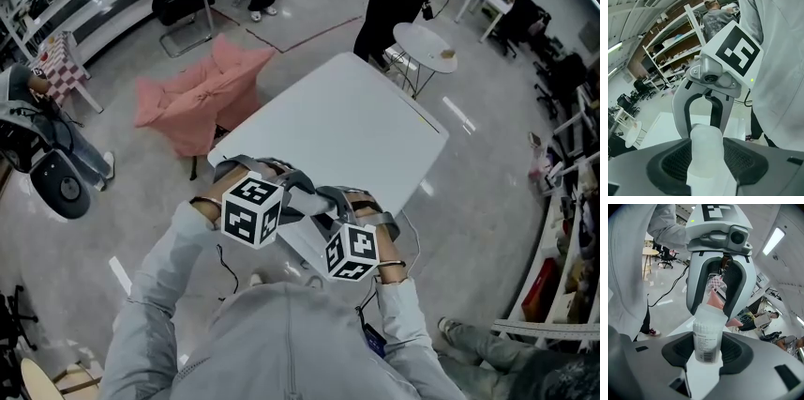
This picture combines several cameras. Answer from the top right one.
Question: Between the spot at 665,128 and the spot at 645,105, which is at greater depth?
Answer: The spot at 645,105.

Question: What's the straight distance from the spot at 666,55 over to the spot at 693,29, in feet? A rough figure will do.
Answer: Around 7 feet.

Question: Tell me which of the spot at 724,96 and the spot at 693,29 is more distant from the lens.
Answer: The spot at 693,29.

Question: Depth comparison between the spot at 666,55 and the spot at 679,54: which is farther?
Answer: The spot at 666,55.

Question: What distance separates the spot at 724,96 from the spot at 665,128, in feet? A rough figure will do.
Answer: Around 2 feet.

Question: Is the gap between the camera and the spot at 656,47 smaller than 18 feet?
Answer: Yes.

